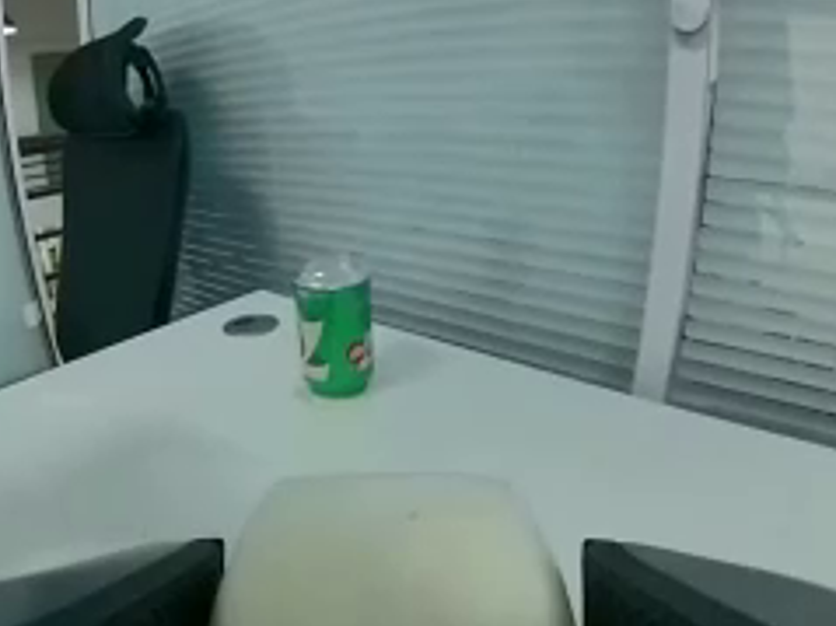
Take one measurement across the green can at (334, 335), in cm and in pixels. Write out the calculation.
Actual size ≈ 12.0 cm
Edge pixels: (330, 256), (338, 396)
Size in the image = sqrt((338 - 330)^2 + (396 - 256)^2) = 140 px
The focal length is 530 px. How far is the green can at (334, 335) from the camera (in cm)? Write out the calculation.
Depth = focal length * actual size / size in the image = 530 * 12.0 / 140 = 45.4 cm
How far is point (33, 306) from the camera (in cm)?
172.5
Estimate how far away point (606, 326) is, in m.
0.511
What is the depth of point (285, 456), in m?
0.383
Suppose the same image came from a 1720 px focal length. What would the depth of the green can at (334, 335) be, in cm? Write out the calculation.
Depth = focal length * actual size / size in the image = 1720 * 12.0 / 140 = 147.4 cm
